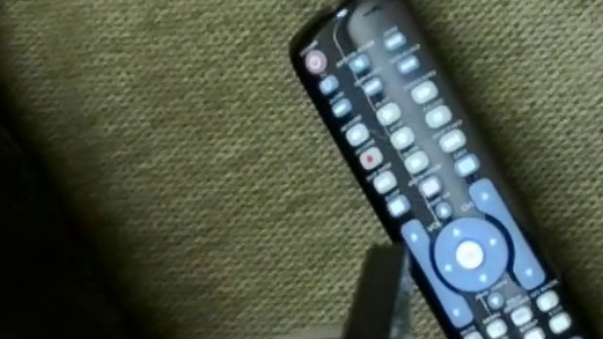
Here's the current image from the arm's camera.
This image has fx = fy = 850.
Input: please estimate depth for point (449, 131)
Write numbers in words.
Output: Two hundred sixty-six millimetres
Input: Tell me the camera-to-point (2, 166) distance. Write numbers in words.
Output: Three hundred twenty-three millimetres
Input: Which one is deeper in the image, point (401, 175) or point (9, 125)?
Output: Point (9, 125)
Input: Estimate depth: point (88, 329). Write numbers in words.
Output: Three hundred two millimetres
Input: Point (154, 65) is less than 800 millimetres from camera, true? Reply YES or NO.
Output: YES
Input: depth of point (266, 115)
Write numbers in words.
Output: Three hundred seventeen millimetres
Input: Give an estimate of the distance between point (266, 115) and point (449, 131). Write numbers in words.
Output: Seventy-eight millimetres
